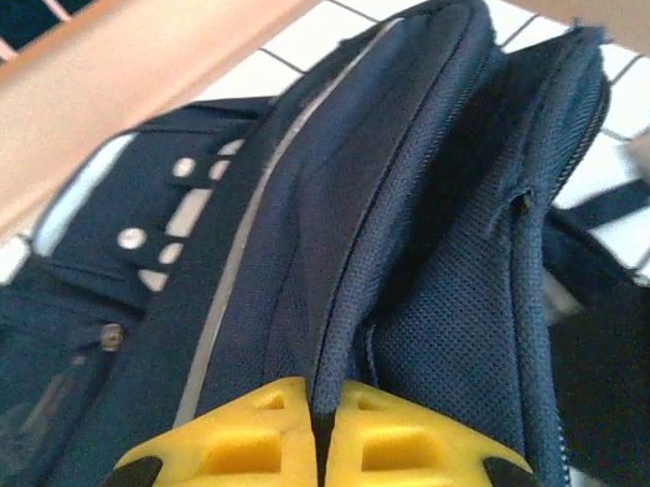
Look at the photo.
### What is the depth value of the spot at pixel <269, 446>?
72 mm.

### Tell me which of the spot at pixel <118, 273> and the spot at pixel <612, 180> is more distant from the lens.
The spot at pixel <612, 180>.

### what is distance of the spot at pixel <475, 351> to the camera
83 mm.

### What's the distance to the spot at pixel <480, 343> from the camera position?
83 mm.

### Quick sanity check: the spot at pixel <371, 262> more than 44 mm out from the camera? True or false?
True.

### What's the range from the camera to the spot at pixel <443, 269>?
91 mm.

